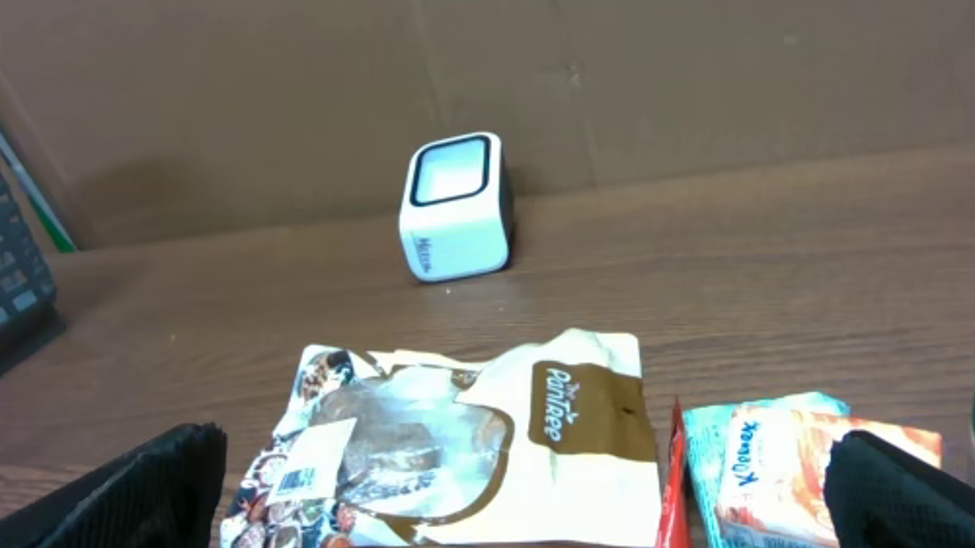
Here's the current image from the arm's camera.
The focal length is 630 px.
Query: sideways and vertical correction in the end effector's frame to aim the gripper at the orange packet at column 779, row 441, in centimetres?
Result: In the gripper's frame, pointing the fingers straight at the orange packet at column 779, row 441 calls for a shift of 9.7 cm to the right and 10.6 cm down.
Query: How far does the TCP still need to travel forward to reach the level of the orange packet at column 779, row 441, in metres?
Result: Projected onto the approach axis, the distance from the fingertips to the orange packet at column 779, row 441 comes to 0.117 m.
